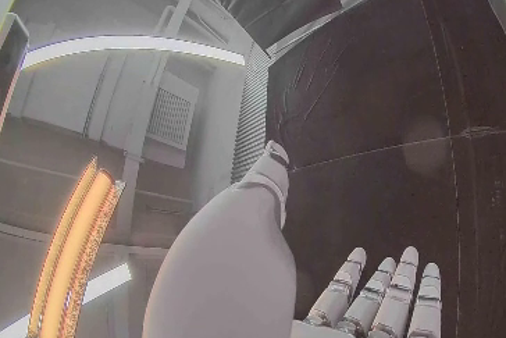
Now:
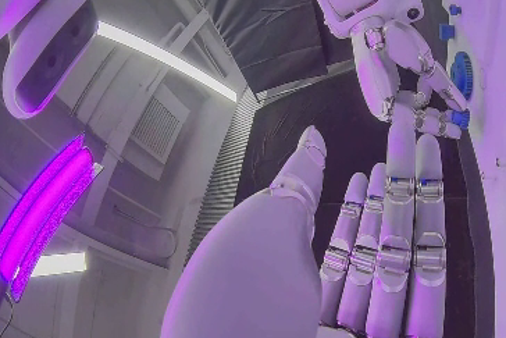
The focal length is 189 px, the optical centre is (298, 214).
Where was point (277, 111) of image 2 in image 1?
[293, 62]
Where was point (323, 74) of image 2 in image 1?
[337, 9]
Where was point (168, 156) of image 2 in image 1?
[188, 140]
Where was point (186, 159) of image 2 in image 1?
[206, 137]
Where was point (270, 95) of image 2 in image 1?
[281, 46]
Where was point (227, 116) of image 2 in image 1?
[238, 82]
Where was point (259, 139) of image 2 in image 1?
[279, 96]
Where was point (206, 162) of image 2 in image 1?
[227, 133]
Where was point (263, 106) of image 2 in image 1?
[276, 60]
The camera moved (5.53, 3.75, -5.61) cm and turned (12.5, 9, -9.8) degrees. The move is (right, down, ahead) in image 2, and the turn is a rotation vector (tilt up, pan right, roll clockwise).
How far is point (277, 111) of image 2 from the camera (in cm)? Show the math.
Match in image 1: (293, 62)
Lens distortion: too large to triangulate
Depth ≈ 134.4 cm
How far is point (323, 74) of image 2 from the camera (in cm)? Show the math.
Match in image 1: (337, 9)
Lens distortion: too large to triangulate
Depth ≈ 115.2 cm
